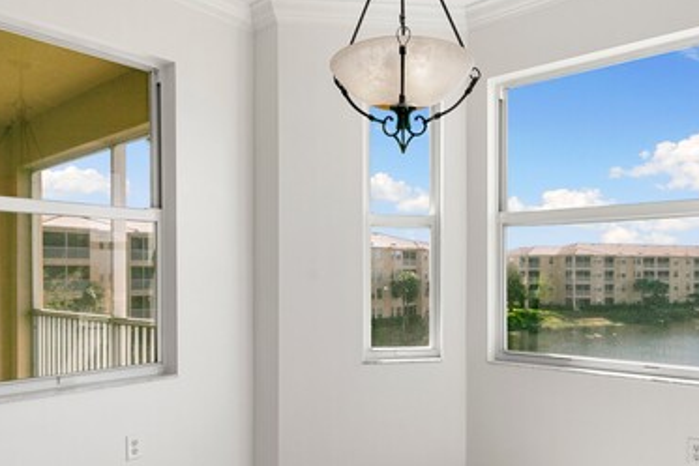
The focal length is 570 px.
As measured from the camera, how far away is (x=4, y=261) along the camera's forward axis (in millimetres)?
2575

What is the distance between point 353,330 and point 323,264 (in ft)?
1.30

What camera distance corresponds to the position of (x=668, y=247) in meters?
2.62

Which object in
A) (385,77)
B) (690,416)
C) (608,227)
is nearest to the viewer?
(385,77)

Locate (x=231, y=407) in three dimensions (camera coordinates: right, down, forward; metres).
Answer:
(-0.63, 0.96, 3.16)

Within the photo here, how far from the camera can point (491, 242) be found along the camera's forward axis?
315 cm

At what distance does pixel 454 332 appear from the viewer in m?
3.18

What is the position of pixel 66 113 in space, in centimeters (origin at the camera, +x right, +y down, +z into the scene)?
(-128, -54, 283)

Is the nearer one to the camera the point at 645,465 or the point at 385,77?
the point at 385,77

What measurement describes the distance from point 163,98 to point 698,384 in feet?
9.59

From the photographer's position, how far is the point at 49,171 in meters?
2.72

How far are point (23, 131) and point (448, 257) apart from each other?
211 cm

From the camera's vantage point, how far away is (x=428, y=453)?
313cm

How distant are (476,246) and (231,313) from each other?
1407mm

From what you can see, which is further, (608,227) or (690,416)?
(608,227)

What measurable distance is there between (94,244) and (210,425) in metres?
1.10

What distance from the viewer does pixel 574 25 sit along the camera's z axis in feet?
9.37

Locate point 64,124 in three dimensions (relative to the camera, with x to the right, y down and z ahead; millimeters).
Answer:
(-1281, -484, 2811)

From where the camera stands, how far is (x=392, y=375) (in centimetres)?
314

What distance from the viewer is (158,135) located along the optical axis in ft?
10.2

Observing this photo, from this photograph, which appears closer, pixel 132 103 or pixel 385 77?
pixel 385 77

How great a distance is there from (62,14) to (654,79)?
2.71 meters

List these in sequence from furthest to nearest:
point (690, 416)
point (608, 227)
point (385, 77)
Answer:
1. point (608, 227)
2. point (690, 416)
3. point (385, 77)
